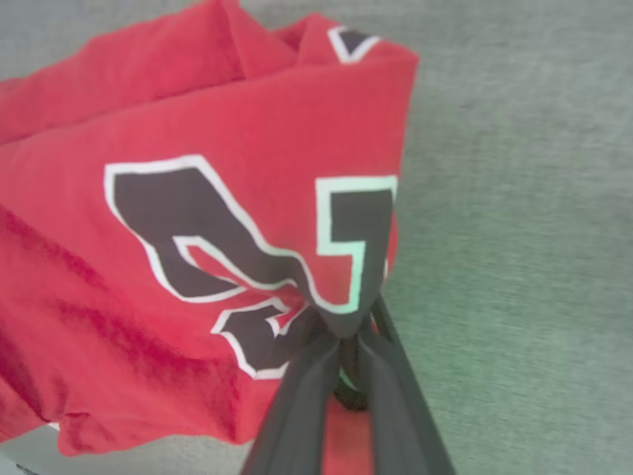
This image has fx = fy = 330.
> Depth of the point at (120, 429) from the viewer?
17.8 cm
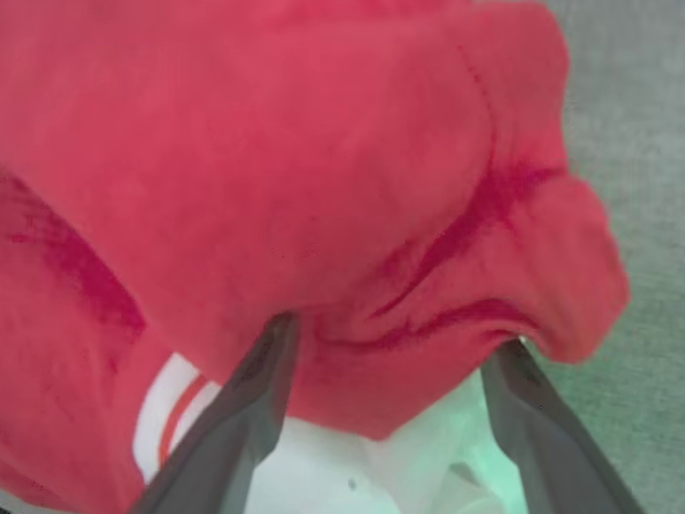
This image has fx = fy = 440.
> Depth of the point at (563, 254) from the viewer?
8.9 cm
